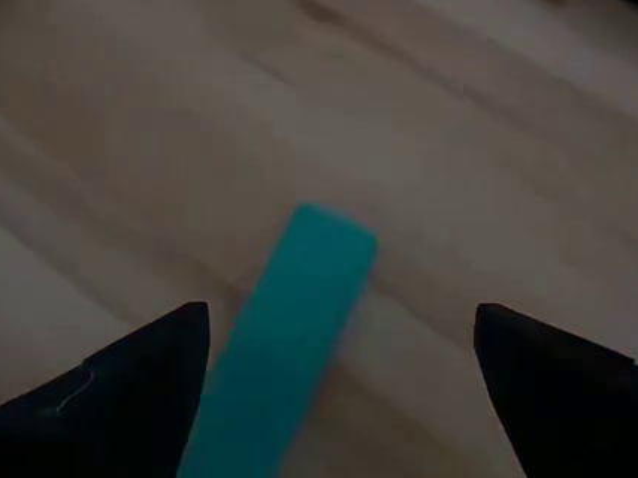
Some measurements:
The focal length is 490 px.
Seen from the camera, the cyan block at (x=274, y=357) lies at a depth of 12.5 centimetres.
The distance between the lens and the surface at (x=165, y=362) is 7.9 centimetres.
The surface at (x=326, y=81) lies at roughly 15.1 centimetres from the camera.
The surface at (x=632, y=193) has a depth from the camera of 14.7 centimetres.
